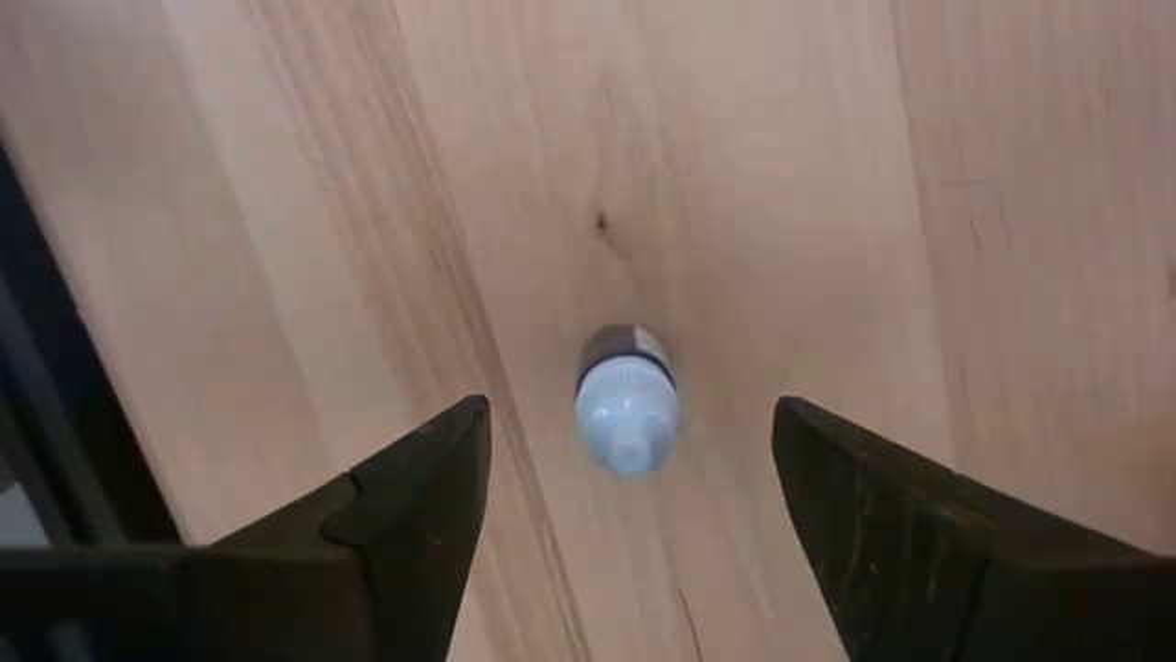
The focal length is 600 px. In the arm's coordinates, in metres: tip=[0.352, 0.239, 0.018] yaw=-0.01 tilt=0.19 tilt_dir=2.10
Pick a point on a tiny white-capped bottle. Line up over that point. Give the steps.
Tiny white-capped bottle: pixel (627, 394)
Going straight down, the gripper lands at: (642, 433)
Error right in the image: about -0.002 m
Error up in the image: about 0.010 m
Image right, in the arm's axes = (cos(yaw), sin(yaw)) = (cos(-0.01), sin(-0.01)) = (1.000, -0.010)
Image up, in the arm's axes = (-sin(yaw), cos(yaw)) = (0.010, 1.000)
Move = error right * image right + error up * image up = -0.002 * (1.000, -0.010) + 0.010 * (0.010, 1.000) = (-0.002, 0.010) m
New position = tip + move = (0.352, 0.239) + (-0.002, 0.010) = (0.350, 0.249) m
Length of the move = sqrt((-0.002)^2 + 0.010^2) = 0.010 m
Lined up already (within 0.02 m)? 0.010 < 0.02, so yes
